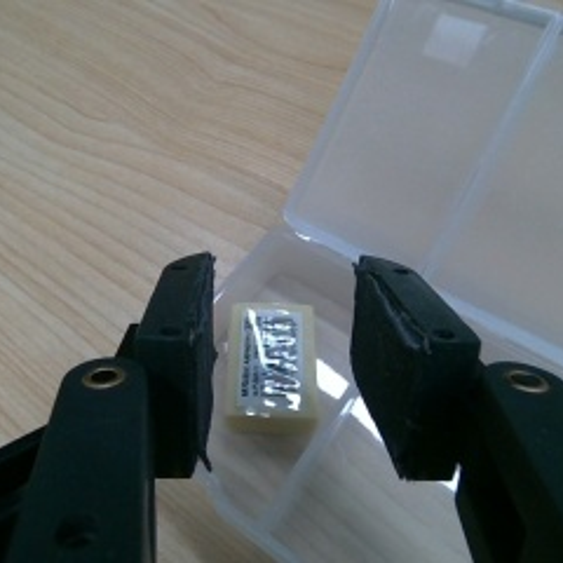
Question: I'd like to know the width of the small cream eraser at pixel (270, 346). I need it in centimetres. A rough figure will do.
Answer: 2 centimetres

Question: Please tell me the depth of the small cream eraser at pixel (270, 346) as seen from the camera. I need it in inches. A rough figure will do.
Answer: 5 inches

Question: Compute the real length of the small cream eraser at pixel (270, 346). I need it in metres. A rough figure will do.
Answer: 0.03 metres

